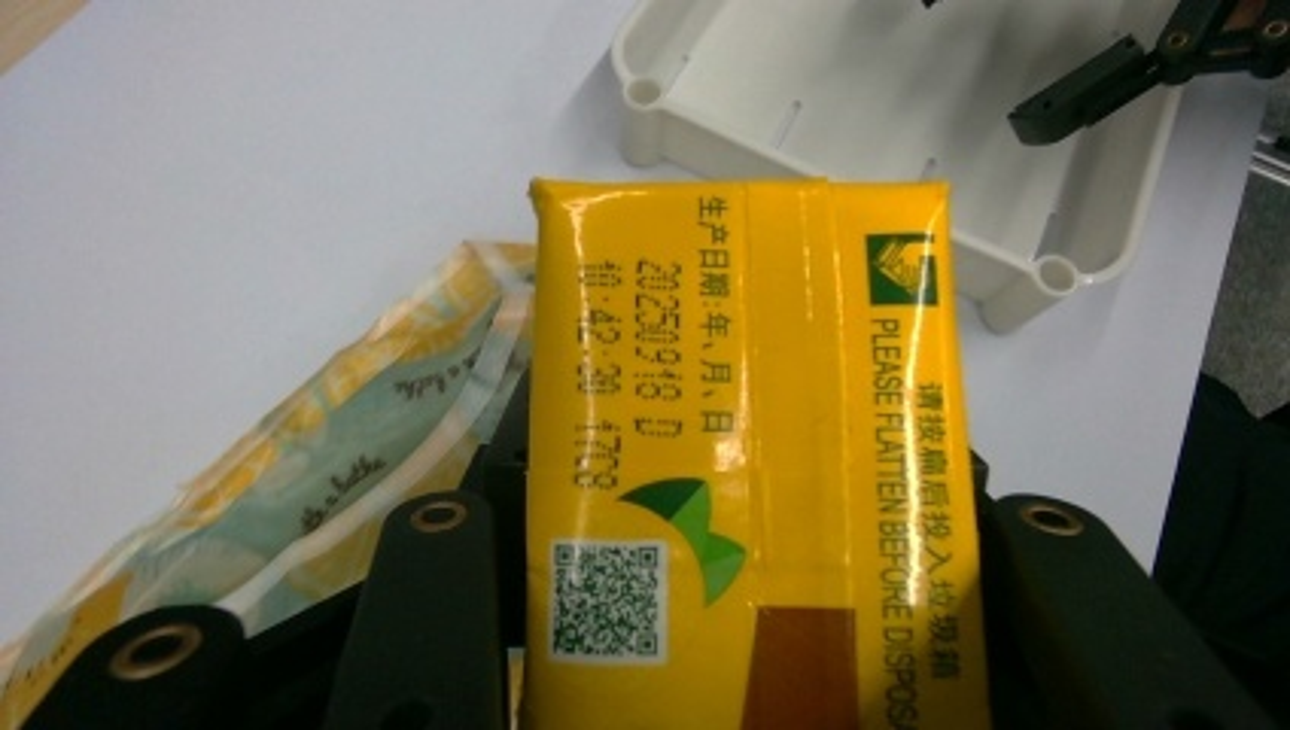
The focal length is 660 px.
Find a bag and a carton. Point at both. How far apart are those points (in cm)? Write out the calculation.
Bag: at (296, 448), depth ≈ 17.0 cm
Carton: at (743, 424), depth ≈ 7.0 cm
Gap in the image plane ≈ 10.1 cm
Depth gap = 17.0 - 7.0 = 10.0 cm
Total distance = √(gap in the image plane² + depth gap²) = √(10.1² + 10.0²) = 14.2 cm
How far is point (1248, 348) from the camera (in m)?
1.174
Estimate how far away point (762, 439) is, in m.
0.070
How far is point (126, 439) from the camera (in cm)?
23.3
